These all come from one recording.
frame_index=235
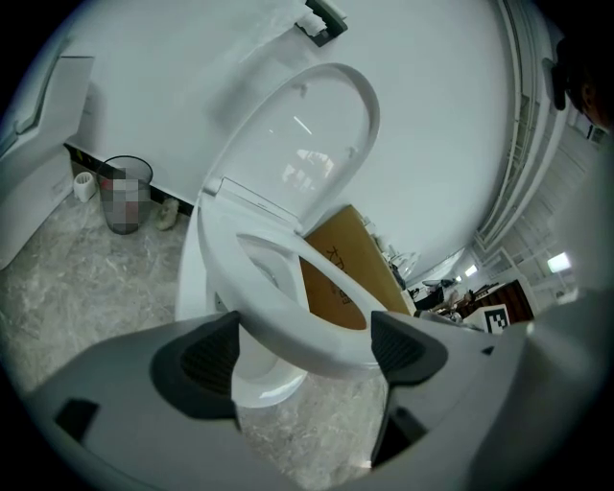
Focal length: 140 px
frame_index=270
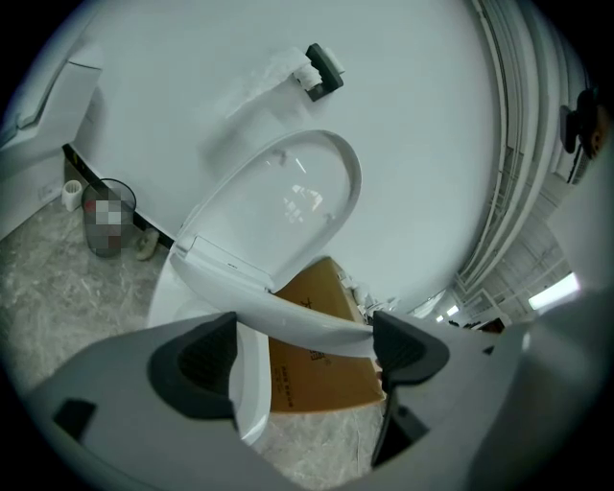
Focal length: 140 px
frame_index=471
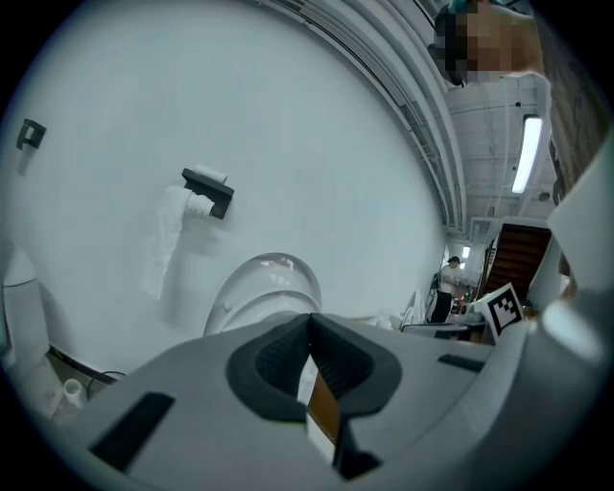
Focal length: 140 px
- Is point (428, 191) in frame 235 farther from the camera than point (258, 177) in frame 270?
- yep
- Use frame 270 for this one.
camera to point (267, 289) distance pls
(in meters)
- approx. 0.53 m
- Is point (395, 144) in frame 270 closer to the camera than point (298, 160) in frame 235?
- nope
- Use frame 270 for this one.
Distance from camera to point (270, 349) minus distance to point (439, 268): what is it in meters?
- approx. -0.94 m
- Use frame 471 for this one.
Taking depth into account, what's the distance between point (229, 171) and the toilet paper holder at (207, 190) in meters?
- approx. 0.14 m
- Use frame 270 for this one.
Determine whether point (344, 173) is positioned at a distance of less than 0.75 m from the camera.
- yep
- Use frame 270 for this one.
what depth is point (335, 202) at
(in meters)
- approx. 0.47 m
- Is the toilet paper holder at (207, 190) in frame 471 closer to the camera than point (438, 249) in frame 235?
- yep
